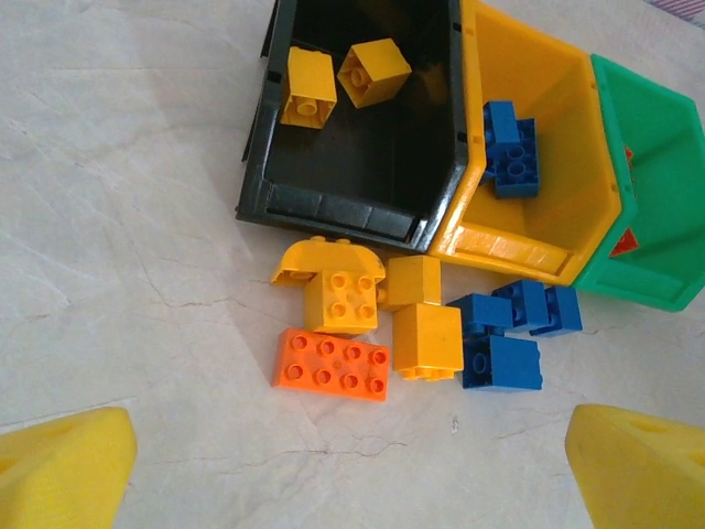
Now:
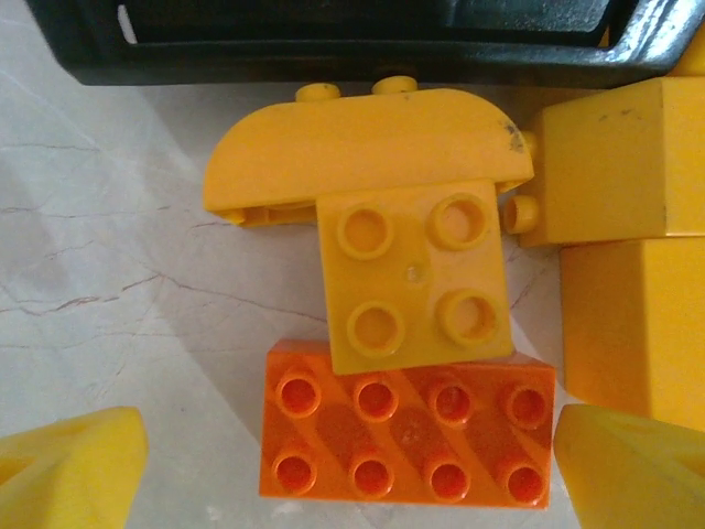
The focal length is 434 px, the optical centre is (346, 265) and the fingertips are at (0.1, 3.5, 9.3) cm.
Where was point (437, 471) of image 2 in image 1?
[347, 377]
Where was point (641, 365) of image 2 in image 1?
[415, 346]
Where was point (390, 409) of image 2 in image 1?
[333, 351]
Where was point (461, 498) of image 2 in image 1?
[355, 388]
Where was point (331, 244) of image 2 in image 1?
[327, 283]
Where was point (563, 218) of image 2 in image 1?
[394, 296]
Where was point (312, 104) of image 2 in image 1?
[318, 242]
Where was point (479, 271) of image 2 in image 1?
[369, 299]
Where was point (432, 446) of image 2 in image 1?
[346, 368]
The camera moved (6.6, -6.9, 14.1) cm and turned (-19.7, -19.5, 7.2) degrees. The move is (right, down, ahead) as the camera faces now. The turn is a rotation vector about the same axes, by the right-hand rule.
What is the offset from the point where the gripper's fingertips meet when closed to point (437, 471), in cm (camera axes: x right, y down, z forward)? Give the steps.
Same point in image 1: (347, 377)
Lens distortion: small
Without the rotation = (347, 377) rotated by (19.7, 19.5, -7.2) degrees = (505, 216)
Disparity in y = 216 - 471 = -255 px
Pixels from centre = 216 - 265 = -49 px
Depth = (focal length * move down - pixels from centre * move ahead) / disparity = (434 * (-6.9) - (-49) * 14.1) / (-255) = (-2994.6 - (-690.9)) / (-255) = -2303.7 / (-255) = 9.0 cm
Right of the camera = (x - centre x) * depth / focal length = (437 - 346) * 9.0 / 434 = 1.9 cm
Down from the camera = (y - centre y) * depth / focal length = (471 - 265) * 9.0 / 434 = 4.3 cm
Offset = (right, down, depth) - fingertips = (1.9, 4.3, 9.0) - (0.1, 3.5, 9.3) = (1.8, 0.8, -0.3) cm
Between the fingers? yes
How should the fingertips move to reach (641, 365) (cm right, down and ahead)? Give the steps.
Same point in image 1: (415, 346)
Lens distortion: small
Without the rotation = (415, 346) rotated by (19.7, 19.5, -7.2) degrees = (584, 174)
Disparity in y = 174 - 365 = -191 px
Pixels from centre = 174 - 265 = -91 px
Depth = (focal length * move down - pixels from centre * move ahead) / disparity = (434 * (-6.9) - (-91) * 14.1) / (-191) = (-2994.6 - (-1283.1)) / (-191) = -1711.5 / (-191) = 9.0 cm
Right of the camera = (x - centre x) * depth / focal length = (641 - 346) * 9.0 / 434 = 6.1 cm
Down from the camera = (y - centre y) * depth / focal length = (365 - 265) * 9.0 / 434 = 2.1 cm
Offset = (right, down, depth) - fingertips = (6.1, 2.1, 9.0) - (0.1, 3.5, 9.3) = (6.0, -1.4, -0.3) cm
Between the fingers? no
